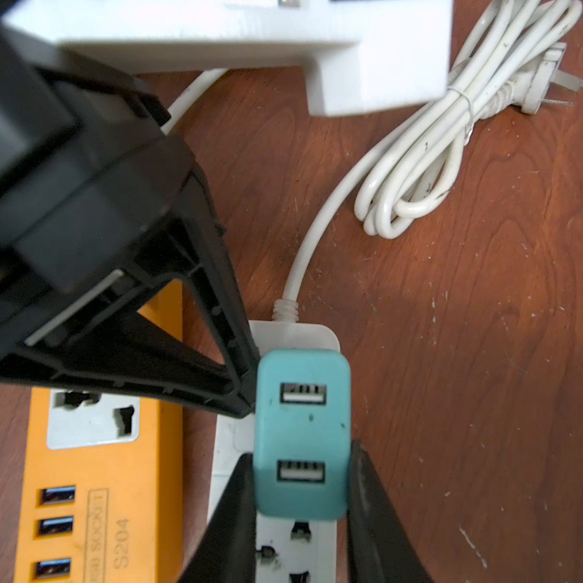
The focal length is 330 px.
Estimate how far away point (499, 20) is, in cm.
17.1
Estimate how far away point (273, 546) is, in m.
0.119
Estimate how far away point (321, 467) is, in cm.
8.2
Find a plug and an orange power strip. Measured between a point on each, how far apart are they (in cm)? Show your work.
Plug: at (303, 379), depth ≈ 8.5 cm
Orange power strip: at (103, 494), depth ≈ 11.9 cm
Gap in the image plane ≈ 8.8 cm
Depth gap = 11.9 − 8.5 = 3.4 cm
Distance = √(gap in the image plane² + depth gap²) = √(8.8² + 3.4²) = 9.4 cm
